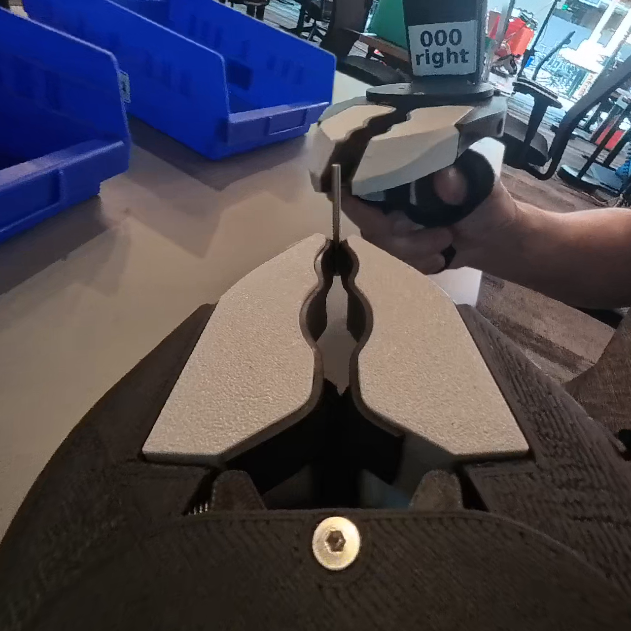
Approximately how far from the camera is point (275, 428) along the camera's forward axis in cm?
7.1

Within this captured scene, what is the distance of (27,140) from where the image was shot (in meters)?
0.298

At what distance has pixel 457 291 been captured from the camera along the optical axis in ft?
1.142

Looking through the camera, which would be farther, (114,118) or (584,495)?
(114,118)

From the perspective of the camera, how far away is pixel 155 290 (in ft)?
0.849

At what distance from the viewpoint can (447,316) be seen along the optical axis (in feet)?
0.296

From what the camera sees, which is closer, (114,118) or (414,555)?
(414,555)

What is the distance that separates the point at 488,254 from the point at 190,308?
8.34 inches

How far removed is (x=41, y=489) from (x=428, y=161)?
0.148 metres

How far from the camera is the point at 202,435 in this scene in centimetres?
7.1

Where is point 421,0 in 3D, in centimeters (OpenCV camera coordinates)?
(5.9, -17.5, 19.8)

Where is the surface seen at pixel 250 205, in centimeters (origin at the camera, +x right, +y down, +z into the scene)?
(-5.8, -10.2, 35.8)

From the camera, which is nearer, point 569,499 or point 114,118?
point 569,499

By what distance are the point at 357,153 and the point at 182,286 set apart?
161mm

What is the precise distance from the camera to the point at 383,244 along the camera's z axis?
23.7 centimetres

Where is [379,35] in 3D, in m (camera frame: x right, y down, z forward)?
(0.313, -1.366, 1.772)

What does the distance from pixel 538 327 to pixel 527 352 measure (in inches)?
8.17

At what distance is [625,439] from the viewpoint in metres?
0.225

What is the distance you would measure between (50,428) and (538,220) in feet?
1.062

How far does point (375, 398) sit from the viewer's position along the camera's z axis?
0.244 ft

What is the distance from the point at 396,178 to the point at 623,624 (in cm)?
13.1
